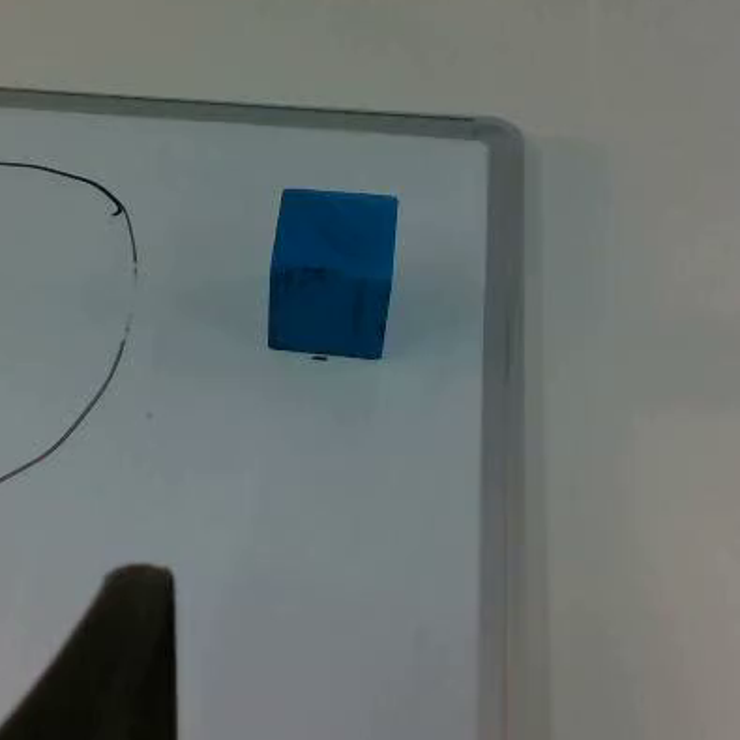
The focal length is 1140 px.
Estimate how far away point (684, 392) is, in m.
0.47
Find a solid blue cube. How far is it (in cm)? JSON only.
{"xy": [334, 238], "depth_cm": 46.0}
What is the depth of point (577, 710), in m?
0.38
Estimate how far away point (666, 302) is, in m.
0.50
